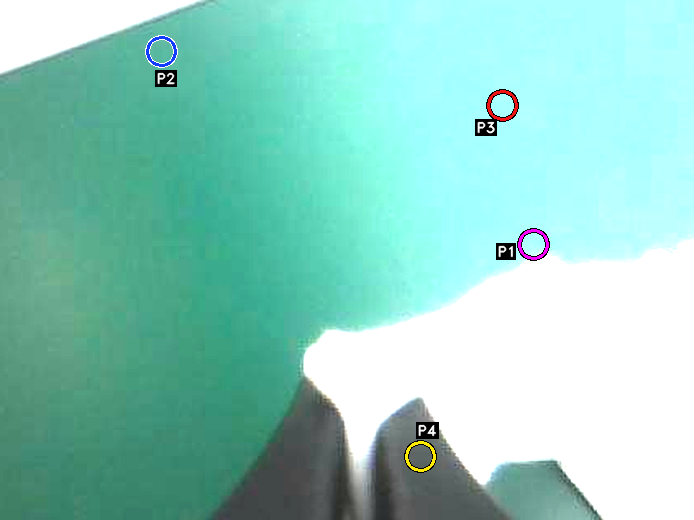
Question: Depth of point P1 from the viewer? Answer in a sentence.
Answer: The distance between the lens and point P1 is 40.8 cm.

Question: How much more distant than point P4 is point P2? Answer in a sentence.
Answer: Measured from the camera, point P2 sits behind point P4 by 39.6 cm.

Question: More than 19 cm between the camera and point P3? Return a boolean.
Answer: True

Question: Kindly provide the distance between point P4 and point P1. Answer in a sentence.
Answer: Point P1 lies at a distance from point P4 of about 32.8 cm.

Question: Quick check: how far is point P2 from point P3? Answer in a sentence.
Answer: The segment joining point P2 and point P3 has a length of 20.8 cm.

